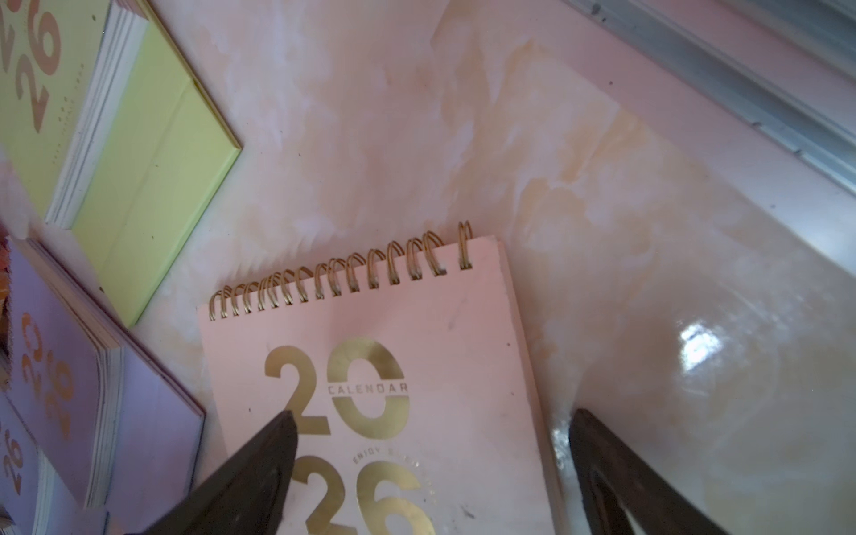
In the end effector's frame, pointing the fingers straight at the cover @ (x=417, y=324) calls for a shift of 5 mm to the left and 26 mm up.
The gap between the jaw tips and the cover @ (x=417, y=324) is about 31 mm.
